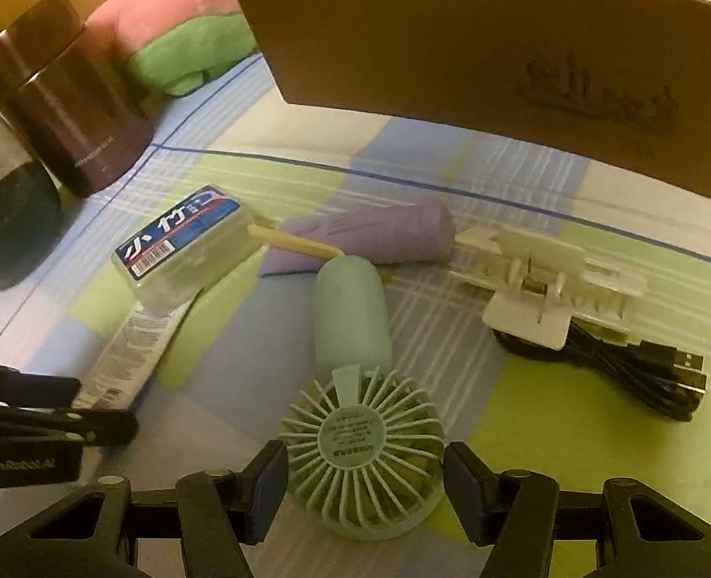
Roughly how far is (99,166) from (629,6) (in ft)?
1.420

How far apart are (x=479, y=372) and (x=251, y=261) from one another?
15.4 cm

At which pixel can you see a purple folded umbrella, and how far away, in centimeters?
[367, 234], 25.1 centimeters

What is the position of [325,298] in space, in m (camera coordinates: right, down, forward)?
(-0.012, 0.004, 0.184)

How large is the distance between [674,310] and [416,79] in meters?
0.212

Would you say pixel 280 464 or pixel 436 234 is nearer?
pixel 280 464

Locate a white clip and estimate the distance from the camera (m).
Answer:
(541, 291), 0.180 m

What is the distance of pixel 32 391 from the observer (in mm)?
217

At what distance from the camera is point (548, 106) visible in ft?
0.831

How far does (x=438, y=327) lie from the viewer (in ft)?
0.739

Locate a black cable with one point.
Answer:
(650, 368)

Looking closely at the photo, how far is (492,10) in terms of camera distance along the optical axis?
0.220 meters

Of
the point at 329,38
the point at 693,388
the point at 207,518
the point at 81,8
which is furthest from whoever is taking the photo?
the point at 81,8

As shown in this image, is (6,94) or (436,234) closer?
(436,234)

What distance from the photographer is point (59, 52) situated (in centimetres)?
32.0

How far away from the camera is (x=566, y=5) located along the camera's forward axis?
19.2cm

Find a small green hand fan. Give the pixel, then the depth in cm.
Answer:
[364,458], 13.7 cm

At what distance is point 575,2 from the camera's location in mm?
187

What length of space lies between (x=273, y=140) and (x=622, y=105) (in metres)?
0.256

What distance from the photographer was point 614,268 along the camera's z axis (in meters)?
0.187

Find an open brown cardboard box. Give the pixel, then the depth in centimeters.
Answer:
(502,60), 24.5 centimeters

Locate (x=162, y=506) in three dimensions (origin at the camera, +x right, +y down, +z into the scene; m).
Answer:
(-0.039, 0.042, 0.083)
